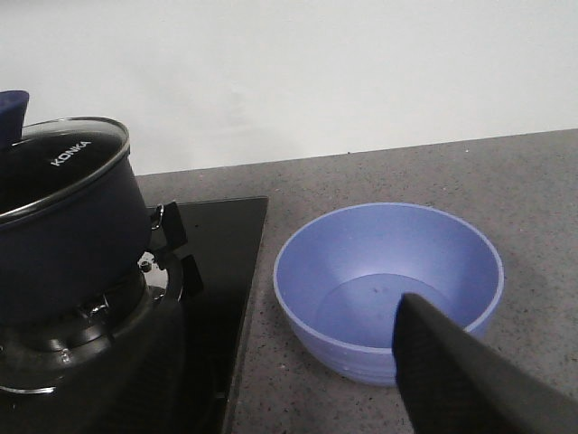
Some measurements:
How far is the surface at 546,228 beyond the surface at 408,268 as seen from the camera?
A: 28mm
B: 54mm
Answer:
B
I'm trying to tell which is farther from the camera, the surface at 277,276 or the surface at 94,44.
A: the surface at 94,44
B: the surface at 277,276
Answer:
A
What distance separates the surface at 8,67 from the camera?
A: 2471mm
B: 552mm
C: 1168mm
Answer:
B
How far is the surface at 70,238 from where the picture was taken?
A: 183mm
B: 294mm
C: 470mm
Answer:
B
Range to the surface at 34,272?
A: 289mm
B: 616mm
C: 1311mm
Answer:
A
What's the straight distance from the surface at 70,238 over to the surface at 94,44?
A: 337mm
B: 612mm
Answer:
A
